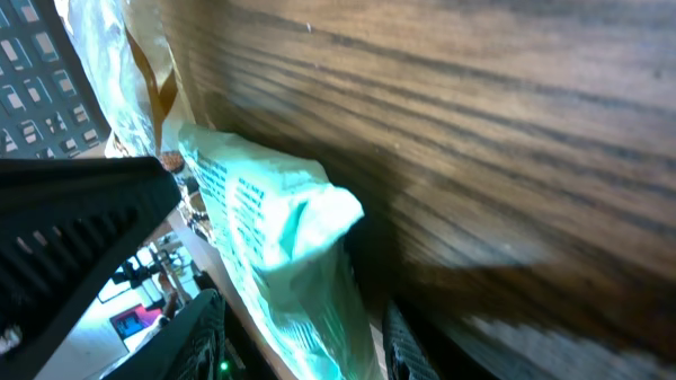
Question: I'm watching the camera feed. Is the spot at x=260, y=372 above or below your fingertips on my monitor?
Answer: Below.

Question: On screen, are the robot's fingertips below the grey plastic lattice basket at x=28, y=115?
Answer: Yes.

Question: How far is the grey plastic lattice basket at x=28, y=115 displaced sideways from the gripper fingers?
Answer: Left by 28.4 centimeters.

